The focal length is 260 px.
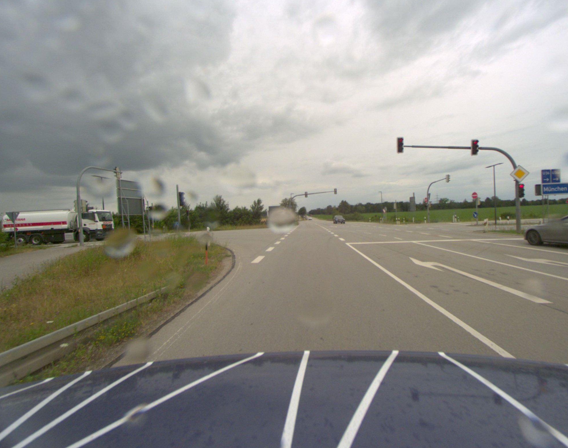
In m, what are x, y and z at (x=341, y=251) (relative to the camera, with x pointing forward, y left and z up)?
(11.61, -2.66, -1.24)

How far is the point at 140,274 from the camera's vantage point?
25.8 feet

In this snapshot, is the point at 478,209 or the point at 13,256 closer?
the point at 13,256

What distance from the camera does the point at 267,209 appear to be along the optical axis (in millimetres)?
57935

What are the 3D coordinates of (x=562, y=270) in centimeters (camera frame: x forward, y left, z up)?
(640, -752, -126)

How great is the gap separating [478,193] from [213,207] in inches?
1724

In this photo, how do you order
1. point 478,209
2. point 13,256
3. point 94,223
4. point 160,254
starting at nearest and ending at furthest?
point 160,254 < point 13,256 < point 94,223 < point 478,209

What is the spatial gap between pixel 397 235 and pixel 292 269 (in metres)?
13.1

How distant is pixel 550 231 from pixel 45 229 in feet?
118

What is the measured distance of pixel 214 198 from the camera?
53.5 meters

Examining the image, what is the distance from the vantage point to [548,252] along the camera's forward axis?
918 cm

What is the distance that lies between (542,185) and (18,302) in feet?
81.3

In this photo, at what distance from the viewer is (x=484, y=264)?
25.0 ft

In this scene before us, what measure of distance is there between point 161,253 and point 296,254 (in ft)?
19.2

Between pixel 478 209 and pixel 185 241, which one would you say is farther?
pixel 478 209

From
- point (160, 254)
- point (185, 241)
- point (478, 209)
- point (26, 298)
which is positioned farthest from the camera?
point (478, 209)

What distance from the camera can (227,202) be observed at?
53683 mm

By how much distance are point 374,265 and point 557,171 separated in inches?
680

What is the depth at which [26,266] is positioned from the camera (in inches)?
485

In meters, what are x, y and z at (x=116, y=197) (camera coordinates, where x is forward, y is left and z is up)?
(15.43, 9.16, 1.50)

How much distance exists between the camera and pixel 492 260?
8226mm

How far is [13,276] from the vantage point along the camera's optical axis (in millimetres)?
10012

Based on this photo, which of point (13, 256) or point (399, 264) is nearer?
point (399, 264)
